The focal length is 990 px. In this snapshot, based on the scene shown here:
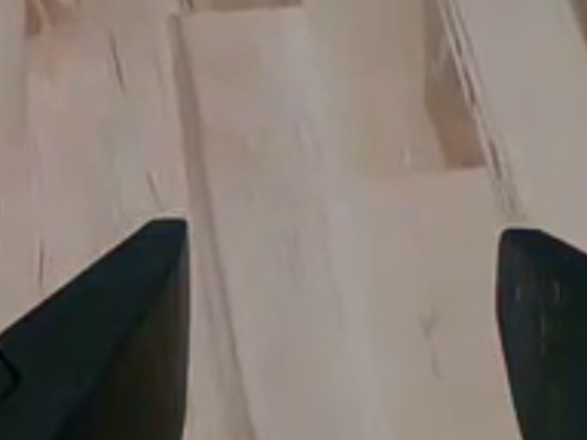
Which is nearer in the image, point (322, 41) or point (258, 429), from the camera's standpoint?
point (258, 429)

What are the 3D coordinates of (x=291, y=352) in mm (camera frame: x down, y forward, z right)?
(34, 267, -1)

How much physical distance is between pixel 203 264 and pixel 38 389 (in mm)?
204

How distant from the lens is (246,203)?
28.3 cm

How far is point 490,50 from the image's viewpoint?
0.31 metres

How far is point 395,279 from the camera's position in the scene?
27.9 cm

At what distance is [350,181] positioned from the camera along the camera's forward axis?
290 millimetres

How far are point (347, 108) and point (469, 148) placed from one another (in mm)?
38

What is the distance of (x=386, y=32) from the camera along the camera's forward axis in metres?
0.31

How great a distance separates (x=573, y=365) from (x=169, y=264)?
0.04m

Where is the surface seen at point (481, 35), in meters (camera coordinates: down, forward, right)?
(-0.060, 0.316, 0.060)

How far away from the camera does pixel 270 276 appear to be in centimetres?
27.6

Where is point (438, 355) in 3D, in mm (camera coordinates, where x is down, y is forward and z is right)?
(36, 271, 38)

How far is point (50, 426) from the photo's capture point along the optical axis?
0.214 feet

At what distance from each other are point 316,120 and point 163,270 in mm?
208

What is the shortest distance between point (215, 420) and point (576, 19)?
17.4 centimetres

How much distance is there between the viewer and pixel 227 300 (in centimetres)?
27.1

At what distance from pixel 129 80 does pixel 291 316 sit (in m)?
0.09

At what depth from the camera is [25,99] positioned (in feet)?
0.95
